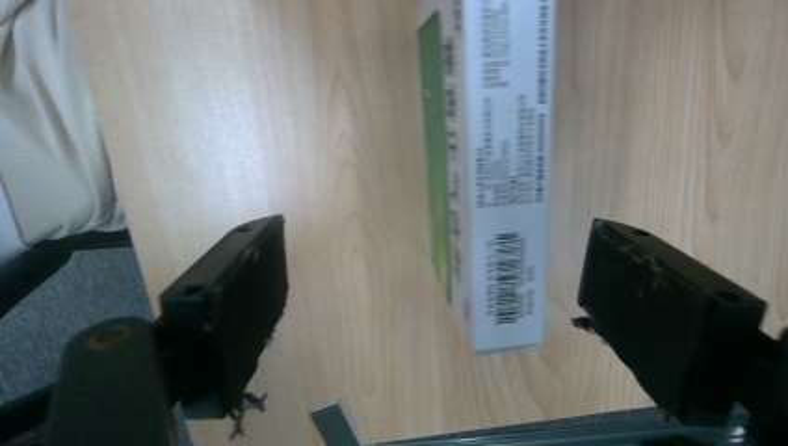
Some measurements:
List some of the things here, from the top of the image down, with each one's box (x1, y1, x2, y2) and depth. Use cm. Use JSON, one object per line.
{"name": "white cloth", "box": [0, 0, 126, 245], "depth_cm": 24.9}
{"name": "white cardboard box", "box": [418, 0, 556, 353], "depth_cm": 12.8}
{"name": "black chair", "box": [0, 230, 132, 320], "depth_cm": 37.5}

